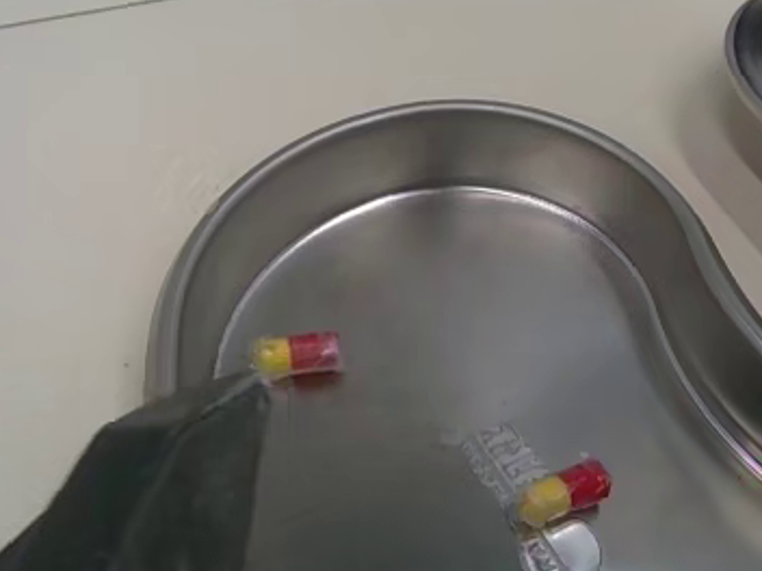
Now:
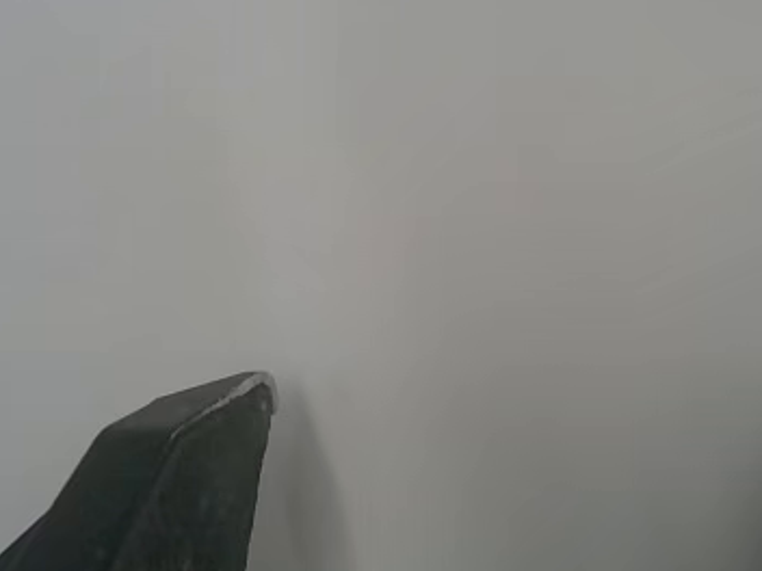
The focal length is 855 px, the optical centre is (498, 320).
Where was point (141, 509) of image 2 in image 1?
on the gripper
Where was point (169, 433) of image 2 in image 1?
on the gripper
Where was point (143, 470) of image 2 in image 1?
on the gripper
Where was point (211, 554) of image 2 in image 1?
on the gripper
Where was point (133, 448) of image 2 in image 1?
on the gripper
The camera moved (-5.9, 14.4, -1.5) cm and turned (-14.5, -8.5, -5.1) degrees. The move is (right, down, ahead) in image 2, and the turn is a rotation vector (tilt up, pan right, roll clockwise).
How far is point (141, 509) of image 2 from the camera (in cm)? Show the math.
Match in image 1: it moves with the camera, so can't triangulate
Depth ≈ 6.5 cm
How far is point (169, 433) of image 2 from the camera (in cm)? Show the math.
Match in image 1: it moves with the camera, so can't triangulate
Depth ≈ 7.3 cm
